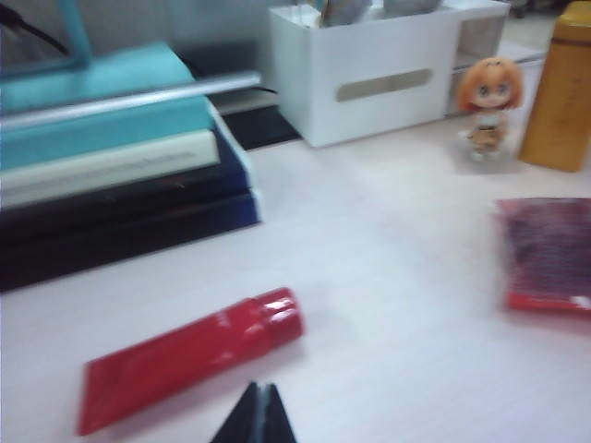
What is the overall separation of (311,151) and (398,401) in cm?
29.1

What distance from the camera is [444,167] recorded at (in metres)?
0.422

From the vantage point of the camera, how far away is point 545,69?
1.227 ft

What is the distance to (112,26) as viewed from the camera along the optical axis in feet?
1.577

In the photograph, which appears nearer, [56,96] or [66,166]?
[66,166]

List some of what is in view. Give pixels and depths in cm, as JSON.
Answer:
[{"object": "red tube", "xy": [188, 353], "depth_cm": 22.5}]

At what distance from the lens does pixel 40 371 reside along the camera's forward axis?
247 mm

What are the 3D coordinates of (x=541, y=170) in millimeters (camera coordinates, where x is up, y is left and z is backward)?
(51, -232, -411)

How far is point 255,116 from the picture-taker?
533mm

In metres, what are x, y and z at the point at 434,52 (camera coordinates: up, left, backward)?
(0.184, -0.141, -0.454)

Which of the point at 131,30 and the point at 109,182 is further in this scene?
the point at 131,30

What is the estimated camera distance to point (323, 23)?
0.405 metres

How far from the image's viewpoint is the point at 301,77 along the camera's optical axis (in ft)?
1.420

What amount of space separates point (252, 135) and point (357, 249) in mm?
230

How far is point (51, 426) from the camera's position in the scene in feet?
0.722

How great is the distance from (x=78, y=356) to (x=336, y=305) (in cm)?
16.2

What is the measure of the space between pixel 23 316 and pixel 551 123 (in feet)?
1.510

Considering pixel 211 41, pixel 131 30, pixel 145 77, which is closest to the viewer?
pixel 145 77
